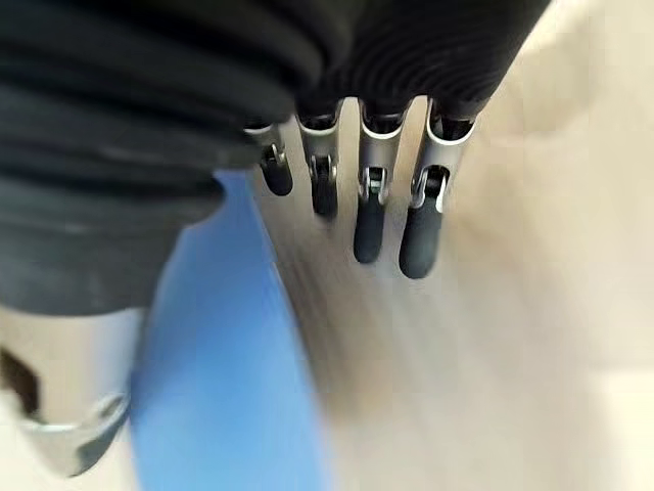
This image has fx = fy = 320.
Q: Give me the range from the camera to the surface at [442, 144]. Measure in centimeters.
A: I'd say 10.7 cm.
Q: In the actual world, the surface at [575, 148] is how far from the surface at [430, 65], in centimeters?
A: 8.7 cm or so.
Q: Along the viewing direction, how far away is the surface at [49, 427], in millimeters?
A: 80 mm or so.
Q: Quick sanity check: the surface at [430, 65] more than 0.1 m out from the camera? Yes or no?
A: No.
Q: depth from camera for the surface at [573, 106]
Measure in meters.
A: Roughly 0.119 m from the viewpoint.
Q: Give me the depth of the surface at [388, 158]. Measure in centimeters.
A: About 11.8 cm from the camera.
